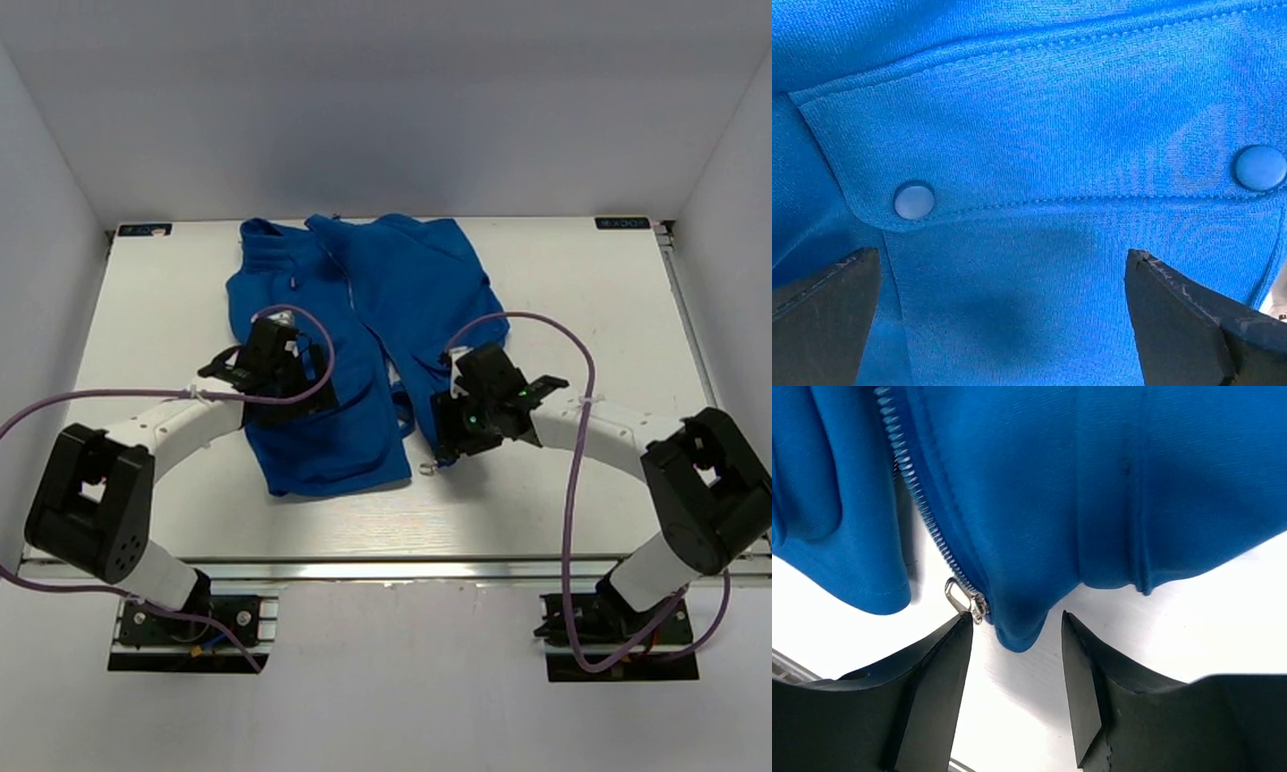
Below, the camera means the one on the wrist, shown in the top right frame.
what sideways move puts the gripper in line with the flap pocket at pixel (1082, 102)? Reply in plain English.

1.0 in right.

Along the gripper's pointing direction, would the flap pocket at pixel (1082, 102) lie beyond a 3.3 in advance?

No.

